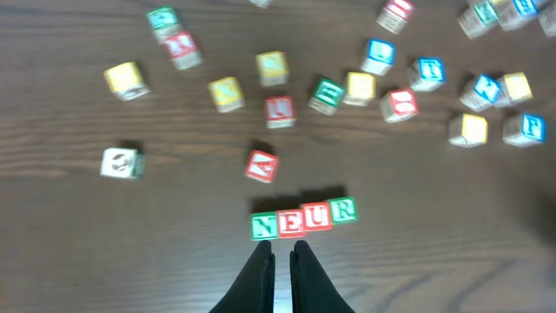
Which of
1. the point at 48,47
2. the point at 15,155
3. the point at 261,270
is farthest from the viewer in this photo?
the point at 48,47

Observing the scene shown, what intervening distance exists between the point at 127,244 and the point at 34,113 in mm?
204

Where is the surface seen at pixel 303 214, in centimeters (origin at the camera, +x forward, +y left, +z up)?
(32.1, -2.7, -6.5)

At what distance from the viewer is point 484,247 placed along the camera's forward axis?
357 mm

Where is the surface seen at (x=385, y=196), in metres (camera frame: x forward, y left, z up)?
(0.361, -0.135, -0.051)

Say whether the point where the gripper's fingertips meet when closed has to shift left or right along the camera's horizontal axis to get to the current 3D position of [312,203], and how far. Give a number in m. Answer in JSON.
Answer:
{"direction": "right", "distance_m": 0.038}

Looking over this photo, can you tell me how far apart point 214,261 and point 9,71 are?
0.355m

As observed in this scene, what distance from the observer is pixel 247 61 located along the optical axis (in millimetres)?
383

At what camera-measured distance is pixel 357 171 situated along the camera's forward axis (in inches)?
14.36

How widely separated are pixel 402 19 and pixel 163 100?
33.7cm

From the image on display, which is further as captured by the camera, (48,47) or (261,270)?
(48,47)

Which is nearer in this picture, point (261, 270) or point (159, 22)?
point (261, 270)

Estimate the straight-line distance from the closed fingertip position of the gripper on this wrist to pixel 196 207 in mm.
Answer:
269

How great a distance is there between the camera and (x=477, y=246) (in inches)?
14.06

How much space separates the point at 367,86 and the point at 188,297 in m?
0.332

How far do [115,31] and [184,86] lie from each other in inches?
4.90

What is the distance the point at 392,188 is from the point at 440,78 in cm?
15.5

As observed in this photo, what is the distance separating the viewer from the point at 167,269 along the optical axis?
1.076 feet

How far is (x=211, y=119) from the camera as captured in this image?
0.365m

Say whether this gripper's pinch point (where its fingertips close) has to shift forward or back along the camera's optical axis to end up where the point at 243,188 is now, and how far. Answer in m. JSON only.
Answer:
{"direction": "forward", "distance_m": 0.256}

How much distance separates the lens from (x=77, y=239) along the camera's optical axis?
0.327 meters

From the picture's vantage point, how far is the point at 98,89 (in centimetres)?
36.2

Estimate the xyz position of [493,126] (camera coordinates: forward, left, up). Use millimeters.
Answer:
(390, -297, 43)

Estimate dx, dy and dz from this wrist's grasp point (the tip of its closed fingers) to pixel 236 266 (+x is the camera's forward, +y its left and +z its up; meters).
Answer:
(0.238, 0.050, -0.096)

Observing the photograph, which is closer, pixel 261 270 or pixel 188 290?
pixel 261 270

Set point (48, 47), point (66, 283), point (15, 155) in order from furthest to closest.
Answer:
1. point (48, 47)
2. point (15, 155)
3. point (66, 283)

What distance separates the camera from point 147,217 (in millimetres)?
337
